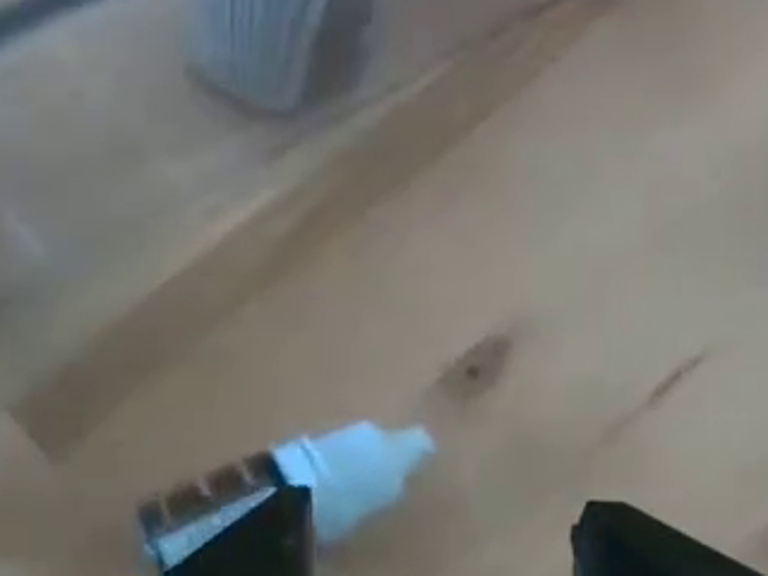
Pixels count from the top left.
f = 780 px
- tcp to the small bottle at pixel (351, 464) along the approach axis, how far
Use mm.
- 31 millimeters
